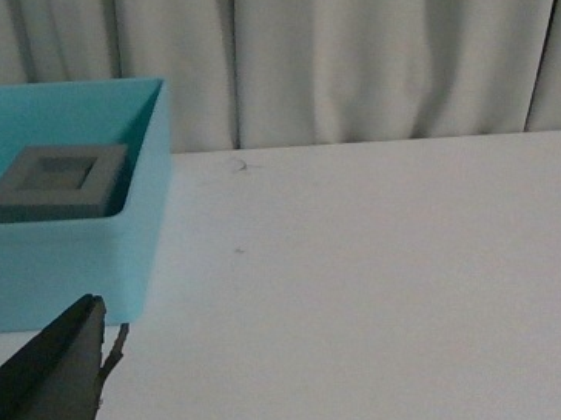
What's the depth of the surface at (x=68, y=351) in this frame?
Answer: 8.6 centimetres
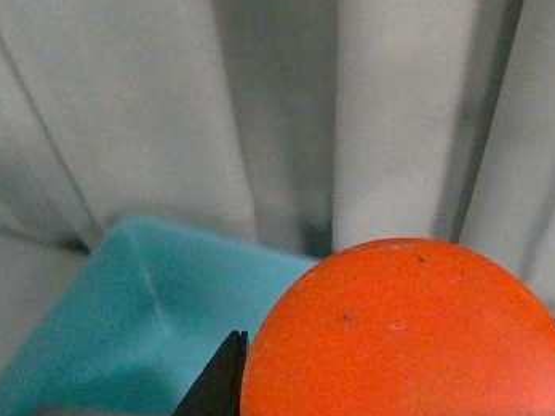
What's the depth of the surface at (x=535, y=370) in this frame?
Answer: 7.9 centimetres
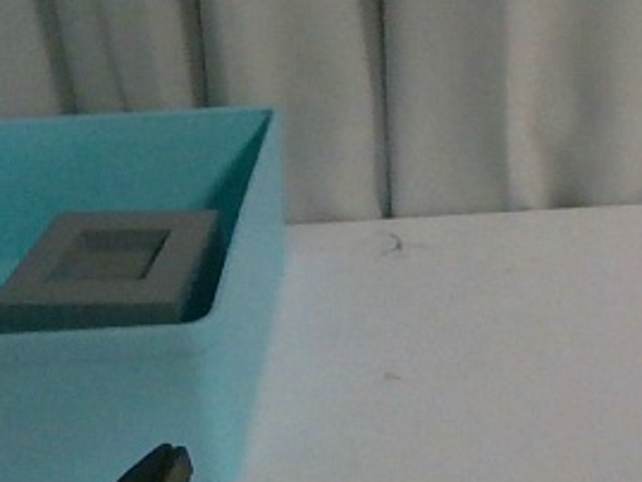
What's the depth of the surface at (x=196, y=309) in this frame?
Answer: 49.6 centimetres
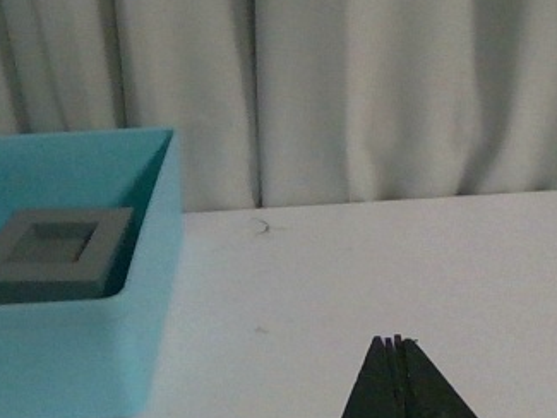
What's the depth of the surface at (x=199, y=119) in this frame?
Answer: 60.7 centimetres
